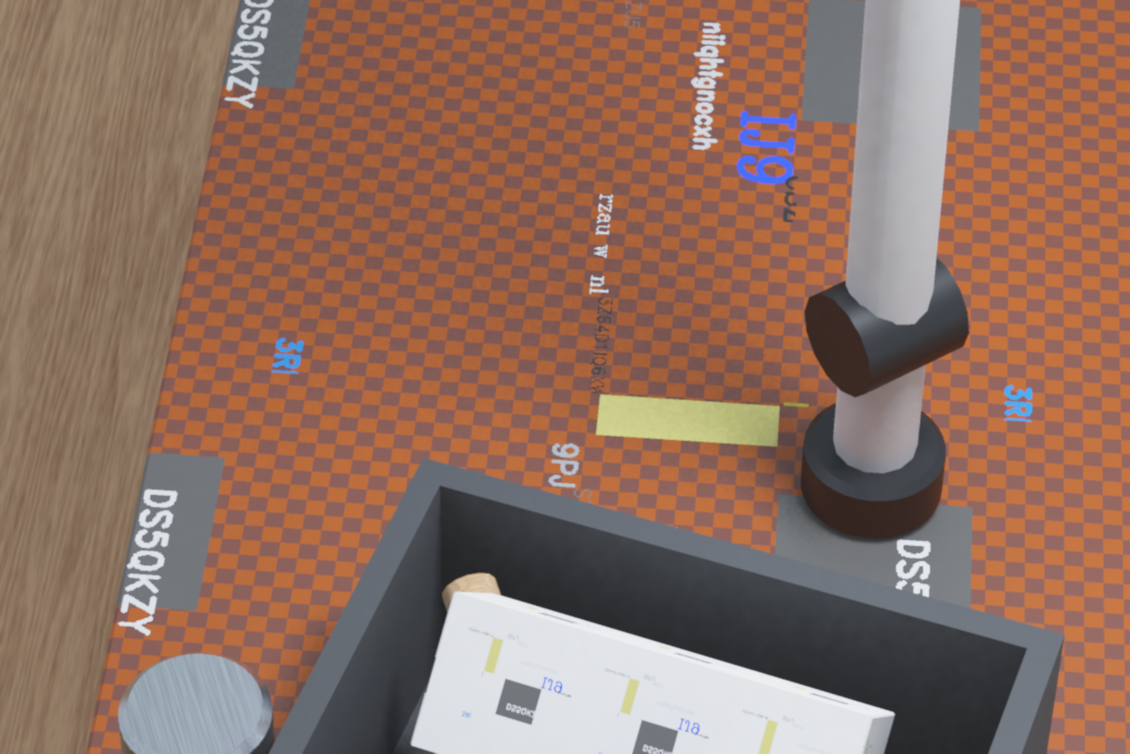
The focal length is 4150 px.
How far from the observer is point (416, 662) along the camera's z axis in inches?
75.03

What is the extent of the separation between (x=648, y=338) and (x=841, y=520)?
16.1 cm

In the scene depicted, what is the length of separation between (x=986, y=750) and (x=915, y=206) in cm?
24.7

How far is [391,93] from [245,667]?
0.513m

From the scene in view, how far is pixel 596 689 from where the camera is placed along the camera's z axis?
1.741 meters

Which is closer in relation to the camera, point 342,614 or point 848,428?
point 342,614

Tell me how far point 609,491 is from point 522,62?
1.028 feet

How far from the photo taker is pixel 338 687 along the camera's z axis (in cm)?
178.7

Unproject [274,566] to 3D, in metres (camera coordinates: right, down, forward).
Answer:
(-0.139, 0.091, 1.989)

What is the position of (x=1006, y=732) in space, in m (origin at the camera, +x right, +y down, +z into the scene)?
(0.189, 0.152, 1.770)

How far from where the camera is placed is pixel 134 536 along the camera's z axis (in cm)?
200.1

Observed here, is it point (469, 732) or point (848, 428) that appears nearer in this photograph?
point (469, 732)

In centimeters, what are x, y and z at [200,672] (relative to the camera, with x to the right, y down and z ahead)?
(-15.7, 12.7, 178.6)

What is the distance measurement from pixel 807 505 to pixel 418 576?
235mm

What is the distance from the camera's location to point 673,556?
1842 millimetres

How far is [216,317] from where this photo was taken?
210.3cm

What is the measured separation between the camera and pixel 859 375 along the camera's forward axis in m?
1.922

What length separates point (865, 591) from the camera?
182.4 cm

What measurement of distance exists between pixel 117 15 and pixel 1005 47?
133.5cm

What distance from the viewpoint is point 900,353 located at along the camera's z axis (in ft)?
6.288

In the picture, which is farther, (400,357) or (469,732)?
(400,357)
